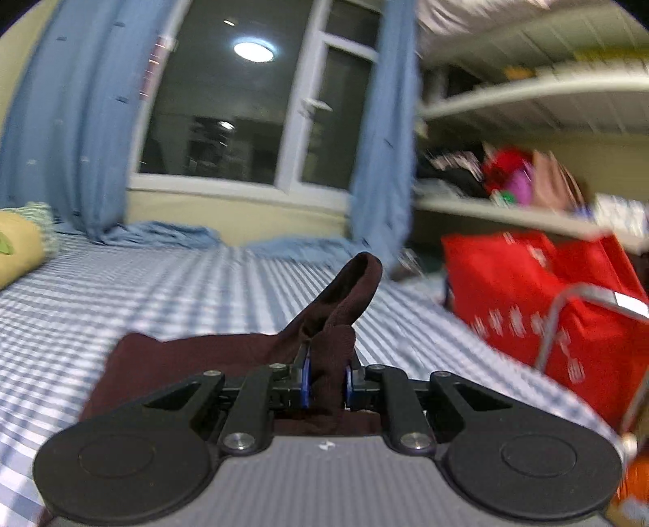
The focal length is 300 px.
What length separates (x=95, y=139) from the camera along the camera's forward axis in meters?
0.876

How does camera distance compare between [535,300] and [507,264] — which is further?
[507,264]

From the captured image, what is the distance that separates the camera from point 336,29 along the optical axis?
4.304 ft

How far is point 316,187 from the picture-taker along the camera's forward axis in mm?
1484

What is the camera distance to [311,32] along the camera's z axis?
1.268m

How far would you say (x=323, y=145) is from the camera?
1482mm

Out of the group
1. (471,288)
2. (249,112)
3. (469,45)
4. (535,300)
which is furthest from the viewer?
(249,112)

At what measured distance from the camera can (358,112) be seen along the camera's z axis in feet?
4.887

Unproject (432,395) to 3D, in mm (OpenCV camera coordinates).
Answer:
(35, 38, 90)

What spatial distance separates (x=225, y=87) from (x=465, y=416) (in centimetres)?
169.6

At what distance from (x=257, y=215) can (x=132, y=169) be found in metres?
0.700

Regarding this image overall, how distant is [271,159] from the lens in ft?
4.752

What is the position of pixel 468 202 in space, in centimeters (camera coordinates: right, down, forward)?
(53.8, -29.8, 103.8)

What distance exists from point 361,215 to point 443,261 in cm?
42.1

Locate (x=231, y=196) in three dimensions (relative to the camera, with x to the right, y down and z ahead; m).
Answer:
(-0.458, -0.401, 1.341)

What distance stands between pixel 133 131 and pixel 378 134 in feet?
3.698

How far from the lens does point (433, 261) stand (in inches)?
50.28

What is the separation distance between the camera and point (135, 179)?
1153mm

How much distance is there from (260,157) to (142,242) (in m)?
0.728

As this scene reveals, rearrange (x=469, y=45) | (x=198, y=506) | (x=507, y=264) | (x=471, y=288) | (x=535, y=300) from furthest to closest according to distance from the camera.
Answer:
(x=469, y=45) → (x=471, y=288) → (x=507, y=264) → (x=535, y=300) → (x=198, y=506)

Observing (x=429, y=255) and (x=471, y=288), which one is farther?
(x=429, y=255)

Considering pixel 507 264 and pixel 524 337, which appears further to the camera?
pixel 507 264

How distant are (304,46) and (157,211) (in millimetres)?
1186
